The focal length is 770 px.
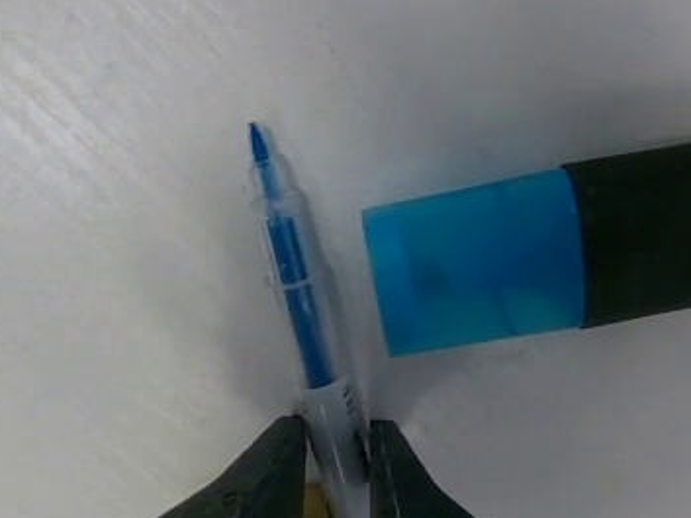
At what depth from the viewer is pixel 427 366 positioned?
140 mm

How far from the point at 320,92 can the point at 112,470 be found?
0.285ft

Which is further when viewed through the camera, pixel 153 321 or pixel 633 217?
pixel 153 321

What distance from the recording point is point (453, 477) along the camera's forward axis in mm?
151

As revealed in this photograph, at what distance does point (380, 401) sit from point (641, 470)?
55mm

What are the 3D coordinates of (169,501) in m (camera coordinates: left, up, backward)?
(0.037, -0.050, -0.156)

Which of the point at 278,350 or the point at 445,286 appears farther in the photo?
the point at 278,350

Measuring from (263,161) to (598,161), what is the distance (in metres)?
0.05

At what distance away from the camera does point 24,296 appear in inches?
5.40

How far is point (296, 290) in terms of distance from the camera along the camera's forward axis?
0.13 meters

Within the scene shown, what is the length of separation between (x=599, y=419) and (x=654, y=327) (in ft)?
0.07

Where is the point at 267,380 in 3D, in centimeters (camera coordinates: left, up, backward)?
(1.5, -2.3, -14.3)

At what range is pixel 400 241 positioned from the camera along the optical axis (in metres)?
0.12

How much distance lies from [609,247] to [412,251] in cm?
2.9

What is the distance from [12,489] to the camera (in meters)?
0.16

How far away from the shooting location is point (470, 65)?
11.8 centimetres

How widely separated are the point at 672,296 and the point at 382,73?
0.183 feet

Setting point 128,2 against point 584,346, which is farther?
point 584,346

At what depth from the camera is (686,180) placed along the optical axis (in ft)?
0.37

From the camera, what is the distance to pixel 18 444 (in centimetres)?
15.1

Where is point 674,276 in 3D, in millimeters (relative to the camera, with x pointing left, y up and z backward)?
(-50, -3, -115)
